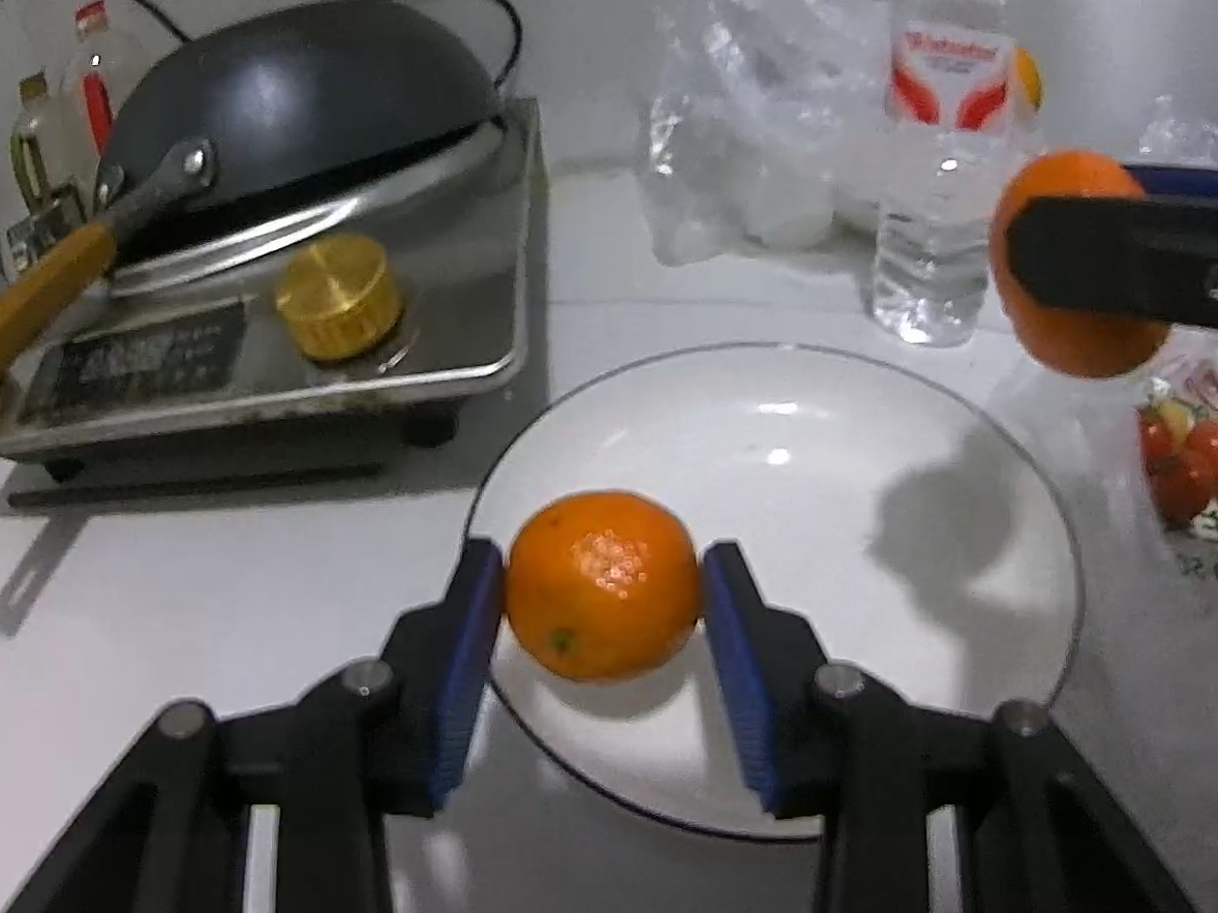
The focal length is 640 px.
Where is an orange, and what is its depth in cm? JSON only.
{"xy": [603, 582], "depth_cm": 11.0}
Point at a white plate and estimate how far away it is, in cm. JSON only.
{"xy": [810, 406], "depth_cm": 22.6}
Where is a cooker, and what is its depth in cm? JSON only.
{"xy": [272, 355], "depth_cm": 19.4}
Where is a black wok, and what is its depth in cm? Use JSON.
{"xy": [293, 96], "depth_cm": 27.7}
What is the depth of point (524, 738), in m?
0.152
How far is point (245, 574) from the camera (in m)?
0.204
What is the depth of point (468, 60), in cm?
38.5
